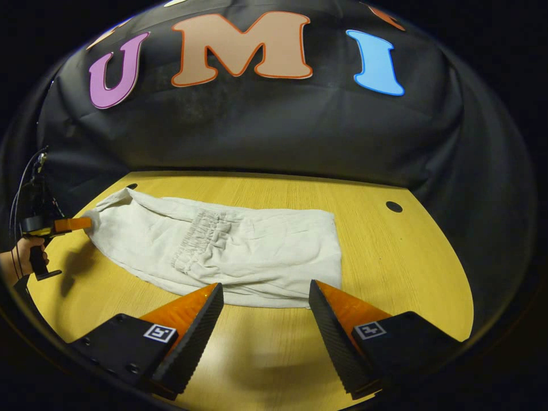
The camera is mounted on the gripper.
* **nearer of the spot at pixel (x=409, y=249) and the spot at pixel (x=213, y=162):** The spot at pixel (x=409, y=249).
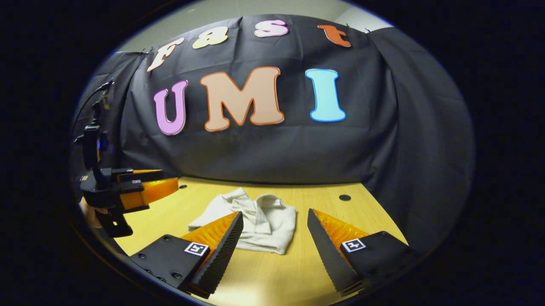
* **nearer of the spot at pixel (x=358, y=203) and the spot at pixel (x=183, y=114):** The spot at pixel (x=358, y=203).
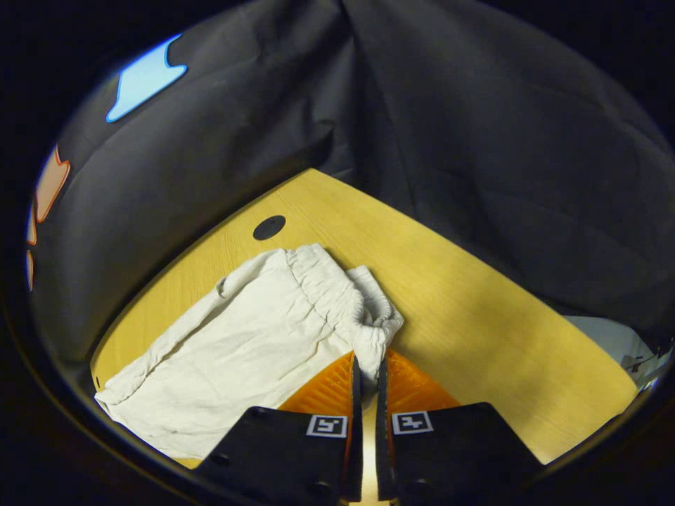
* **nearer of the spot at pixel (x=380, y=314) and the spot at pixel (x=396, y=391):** The spot at pixel (x=396, y=391).
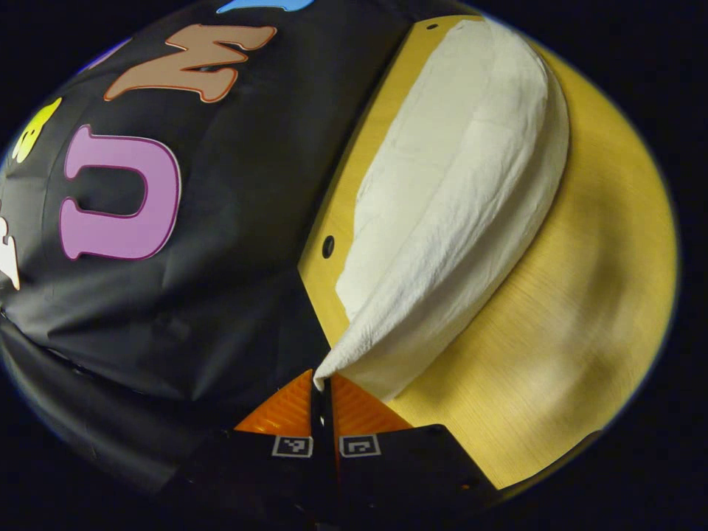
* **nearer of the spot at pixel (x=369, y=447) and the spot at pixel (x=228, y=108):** The spot at pixel (x=369, y=447).
